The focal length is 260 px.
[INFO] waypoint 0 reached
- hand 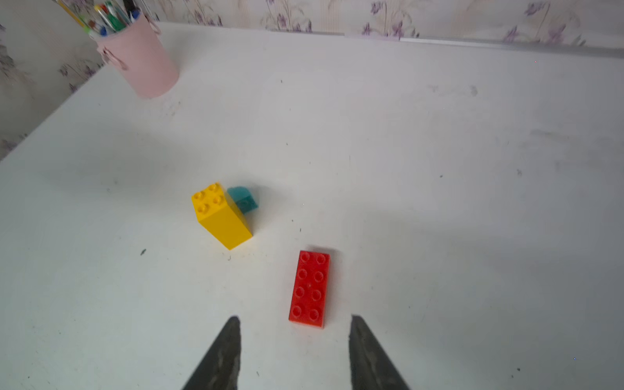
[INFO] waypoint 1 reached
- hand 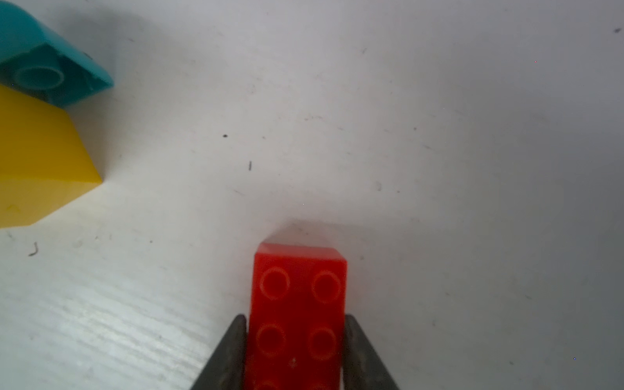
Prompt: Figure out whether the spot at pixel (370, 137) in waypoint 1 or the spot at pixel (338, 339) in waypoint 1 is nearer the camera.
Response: The spot at pixel (338, 339) in waypoint 1.

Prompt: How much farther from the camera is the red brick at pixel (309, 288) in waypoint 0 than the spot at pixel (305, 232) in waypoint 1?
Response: 16.2 cm.

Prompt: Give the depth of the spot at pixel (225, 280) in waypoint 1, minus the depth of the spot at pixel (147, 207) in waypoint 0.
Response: -25.8 cm.

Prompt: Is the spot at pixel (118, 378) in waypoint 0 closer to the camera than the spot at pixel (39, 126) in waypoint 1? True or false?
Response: False.

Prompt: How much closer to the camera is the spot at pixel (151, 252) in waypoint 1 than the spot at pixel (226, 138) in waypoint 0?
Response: 31.1 cm.

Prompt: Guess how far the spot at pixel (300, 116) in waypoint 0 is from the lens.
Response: 41.4 cm.

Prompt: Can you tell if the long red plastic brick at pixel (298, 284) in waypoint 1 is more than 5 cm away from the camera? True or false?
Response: True.

